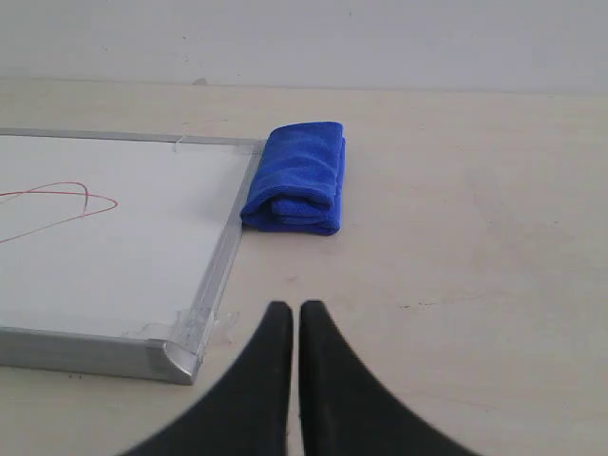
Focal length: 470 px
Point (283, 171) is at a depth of 42.4 cm.
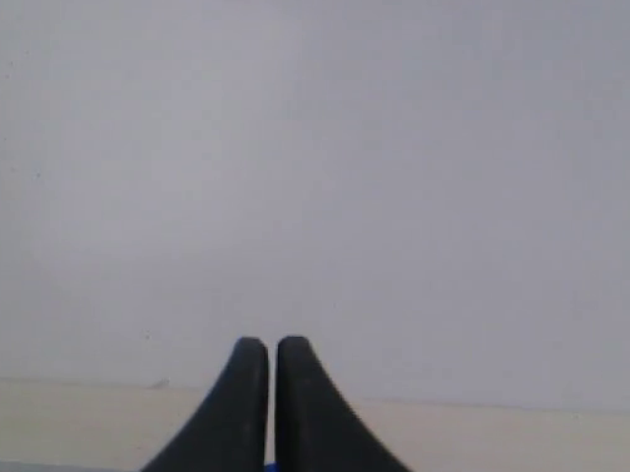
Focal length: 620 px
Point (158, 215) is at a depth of 68.0 cm.
